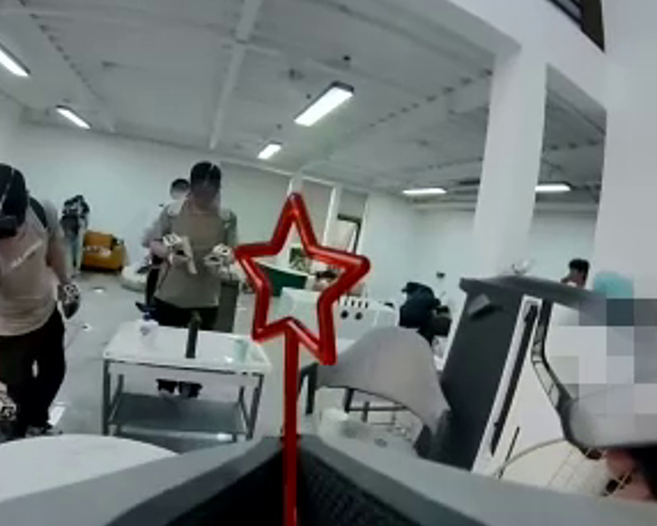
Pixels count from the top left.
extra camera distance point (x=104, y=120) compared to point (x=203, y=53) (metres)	1.44
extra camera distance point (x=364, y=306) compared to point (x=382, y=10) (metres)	2.49
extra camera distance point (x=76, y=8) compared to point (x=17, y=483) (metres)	1.66
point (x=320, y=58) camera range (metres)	2.82
